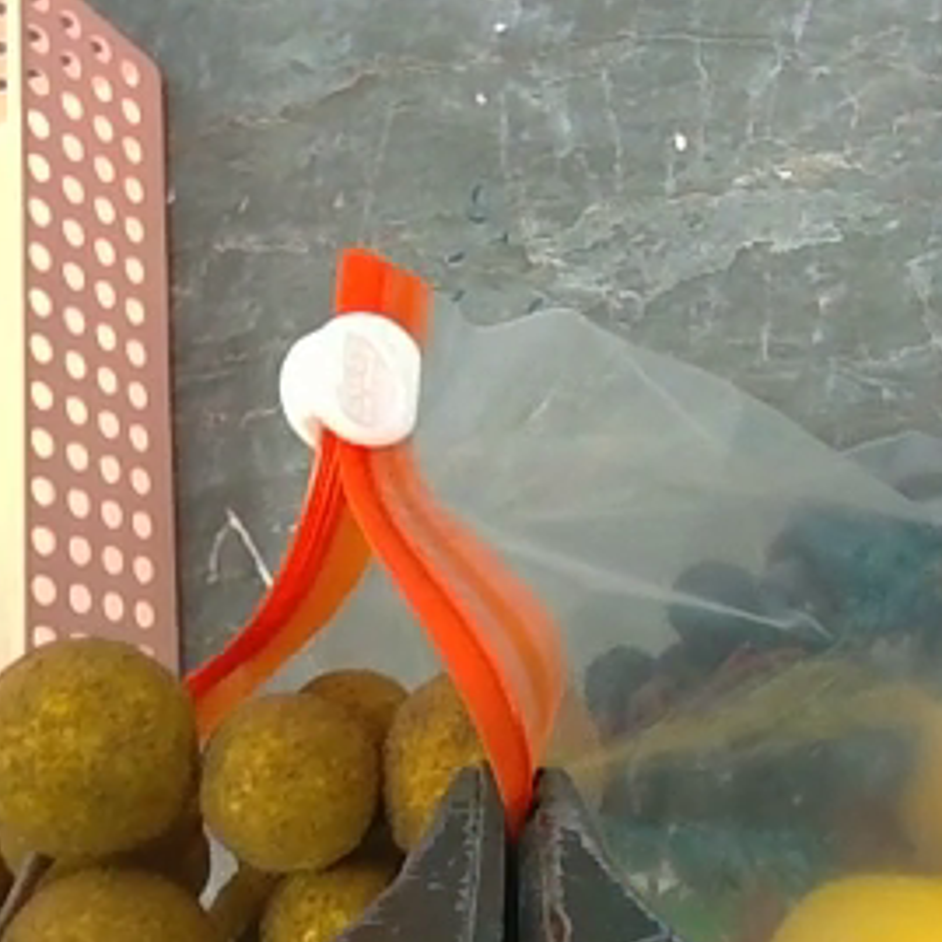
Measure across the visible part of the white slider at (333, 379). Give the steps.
Real size ~ 1.5 cm
Opposite edges: (281, 379), (418, 379)
Apparent size = 418 - 281 = 137 px
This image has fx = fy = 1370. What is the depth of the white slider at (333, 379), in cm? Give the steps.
Depth = focal length * real size / apparent size = 1370 * 1.5 / 137 = 15.0 cm
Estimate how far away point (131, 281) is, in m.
0.454
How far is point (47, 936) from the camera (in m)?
0.158
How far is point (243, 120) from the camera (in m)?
0.478
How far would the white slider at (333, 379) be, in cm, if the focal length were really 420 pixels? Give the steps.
Depth = focal length * real size / apparent size = 420 * 1.5 / 137 = 4.6 cm
